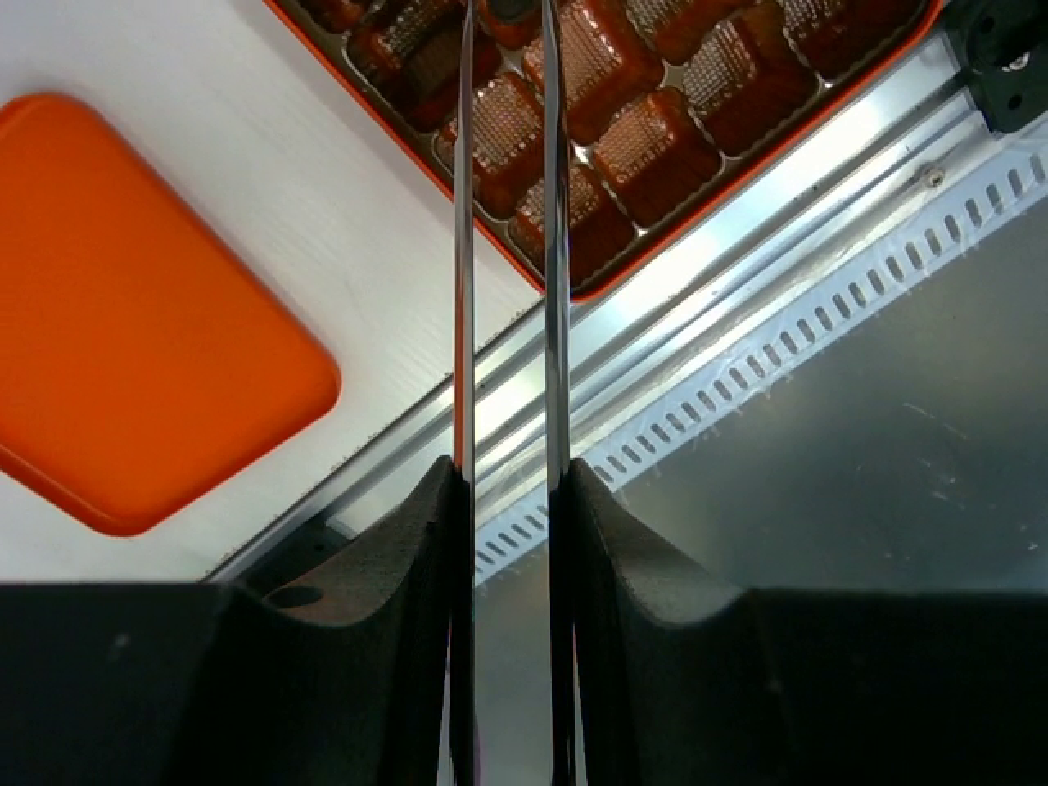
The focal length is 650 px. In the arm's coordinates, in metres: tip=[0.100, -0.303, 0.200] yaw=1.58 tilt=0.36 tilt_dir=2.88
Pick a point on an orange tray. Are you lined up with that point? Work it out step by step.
Orange tray: at (154, 367)
Where the gripper would land: (475, 237)
Error right in the image ≈ -0.169 m
Error up in the image ≈ -0.063 m
Image right, in the arm's axes = (cos(yaw), sin(yaw)) = (cos(1.58), sin(1.58)) = (-0.009, 1.000)
Image up, in the arm's axes = (-sin(yaw), cos(yaw)) = (-1.000, -0.009)
Move = error right * image right + error up * image up = -0.169 * (-0.009, 1.000) + (-0.063) * (-1.000, -0.009) = (0.065, -0.168) m
New position = tip + move = (0.100, -0.303) + (0.065, -0.168) = (0.165, -0.471) m
Length of the move = sqrt(0.065^2 + (-0.168)^2) = 0.180 m
Lined up (within 0.02 m)? 0.180 >= 0.02, so no
